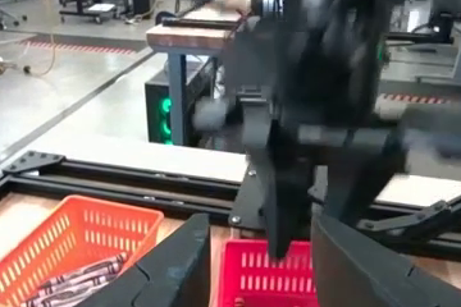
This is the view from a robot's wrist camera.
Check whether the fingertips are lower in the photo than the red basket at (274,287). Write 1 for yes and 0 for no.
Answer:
0.
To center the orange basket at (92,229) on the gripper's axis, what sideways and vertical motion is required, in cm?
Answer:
Move the gripper 15.8 cm left and 16.6 cm down.
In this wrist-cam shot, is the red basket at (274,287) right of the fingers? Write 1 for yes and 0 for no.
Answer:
1
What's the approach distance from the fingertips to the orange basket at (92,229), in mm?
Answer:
That'd be 302 mm.
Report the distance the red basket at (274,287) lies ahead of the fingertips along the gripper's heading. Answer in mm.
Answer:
Approx. 239 mm.
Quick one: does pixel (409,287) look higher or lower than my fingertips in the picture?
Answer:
Pixel (409,287) is lower in the picture.
